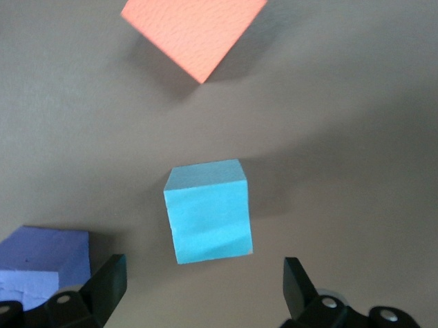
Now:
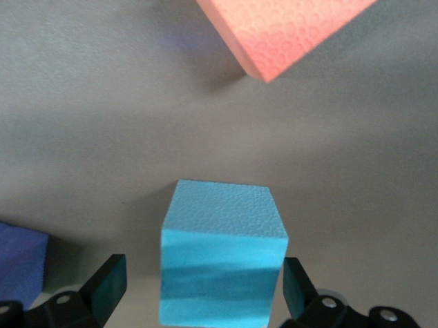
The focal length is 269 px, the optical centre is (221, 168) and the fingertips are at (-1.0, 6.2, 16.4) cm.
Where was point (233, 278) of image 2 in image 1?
[218, 214]
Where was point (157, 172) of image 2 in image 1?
[157, 166]
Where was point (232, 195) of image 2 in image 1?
[210, 167]
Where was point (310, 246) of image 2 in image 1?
[281, 197]
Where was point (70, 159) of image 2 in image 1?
[94, 171]
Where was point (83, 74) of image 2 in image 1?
[92, 109]
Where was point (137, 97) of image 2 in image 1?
[131, 115]
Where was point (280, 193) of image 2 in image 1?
[247, 161]
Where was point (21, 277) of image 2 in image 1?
[75, 266]
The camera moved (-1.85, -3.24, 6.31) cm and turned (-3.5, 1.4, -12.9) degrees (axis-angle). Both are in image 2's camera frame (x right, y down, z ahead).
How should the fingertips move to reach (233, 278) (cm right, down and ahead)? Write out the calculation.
Match in image 1: (218, 214)
Lens distortion: small
Corrected for the turn = (218, 214) rotated by (3.5, -1.4, 12.9) degrees = (203, 195)
Disparity in y = 195 − 278 = -83 px
Pixels from centre = 195 − 168 = 27 px
Depth = (focal length × move down − pixels from centre × move ahead) ÷ disparity = (269 × (-3.24) − 27 × 6.31) ÷ (-83) = (-871.56 − 170.37) ÷ (-83) = -1041.93 ÷ (-83) = 12.6 cm
Right of the camera = (x − centre x) × depth ÷ focal length = (233 − 221) × 12.6 ÷ 269 = 0.6 cm
Down from the camera = (y − centre y) × depth ÷ focal length = (278 − 168) × 12.6 ÷ 269 = 5.2 cm
Offset = (right, down, depth) − fingertips = (0.6, 5.2, 12.6) − (-1.0, 6.2, 16.4) = (1.6, -1.0, -3.8) cm
Between the fingers? maybe
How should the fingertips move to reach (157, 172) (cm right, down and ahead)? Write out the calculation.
Match in image 1: (157, 166)
Lens distortion: small
Corrected for the turn = (157, 166) rotated by (3.5, -1.4, 12.9) degrees = (154, 134)
Disparity in y = 134 − 172 = -38 px
Pixels from centre = 134 − 168 = -34 px
Depth = (focal length × move down − pixels from centre × move ahead) ÷ disparity = (269 × (-3.24) − (-34) × 6.31) ÷ (-38) = (-871.56 − (-214.54)) ÷ (-38) = -657.02 ÷ (-38) = 17.3 cm
Right of the camera = (x − centre x) × depth ÷ focal length = (157 − 221) × 17.3 ÷ 269 = -4.1 cm
Down from the camera = (y − centre y) × depth ÷ focal length = (172 − 168) × 17.3 ÷ 269 = 0.3 cm
Offset = (right, down, depth) − fingertips = (-4.1, 0.3, 17.3) − (-1.0, 6.2, 16.4) = (-3.1, -5.9, 0.9) cm
Between the fingers? no
